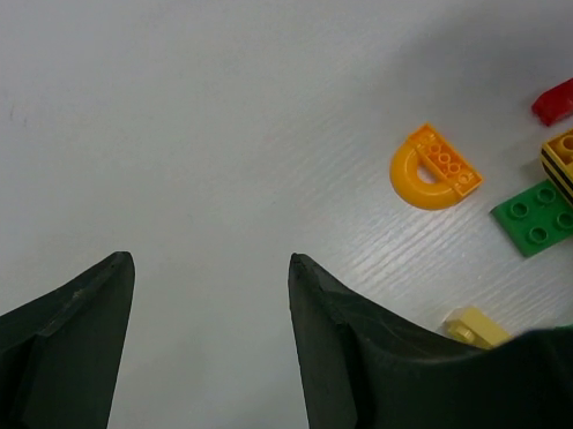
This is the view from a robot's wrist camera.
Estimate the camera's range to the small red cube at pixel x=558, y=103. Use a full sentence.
The small red cube at pixel x=558, y=103 has a depth from the camera of 25.1 cm.

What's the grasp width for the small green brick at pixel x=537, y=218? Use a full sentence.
The true width of the small green brick at pixel x=537, y=218 is 3.4 cm.

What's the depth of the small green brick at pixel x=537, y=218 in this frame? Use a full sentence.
The small green brick at pixel x=537, y=218 appears at a camera distance of 24.2 cm.

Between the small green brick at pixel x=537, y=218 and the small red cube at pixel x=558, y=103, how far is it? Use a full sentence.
As the crow flies, the small red cube at pixel x=558, y=103 to the small green brick at pixel x=537, y=218 is 6.8 cm.

